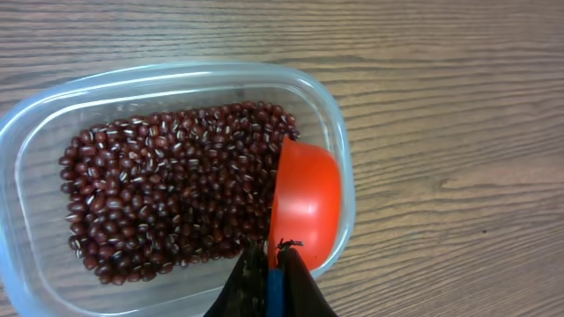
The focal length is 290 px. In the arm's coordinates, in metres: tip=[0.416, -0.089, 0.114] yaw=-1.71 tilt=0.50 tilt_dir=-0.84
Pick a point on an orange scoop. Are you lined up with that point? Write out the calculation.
Orange scoop: at (308, 198)
Spot straight below the gripper: (233, 206)
Gap right in the picture ~ 0.018 m
Gap up in the picture ~ 0.018 m
Picture right, in the arm's axes = (cos(yaw), sin(yaw)) = (cos(-1.71), sin(-1.71)) = (-0.139, -0.990)
Picture up, in the arm's axes = (-sin(yaw), cos(yaw)) = (0.990, -0.139)
Move = gap right * picture right + gap up * picture up = 0.018 * (-0.139, -0.990) + 0.018 * (0.990, -0.139) = (0.015, -0.020) m
Target = tip + move = (0.416, -0.089) + (0.015, -0.020) = (0.431, -0.109) m
Length of the move = sqrt(0.015**2 + (-0.020)**2) = 0.025 m
Lined up (within 0.02 m)? 0.025 >= 0.02, so no
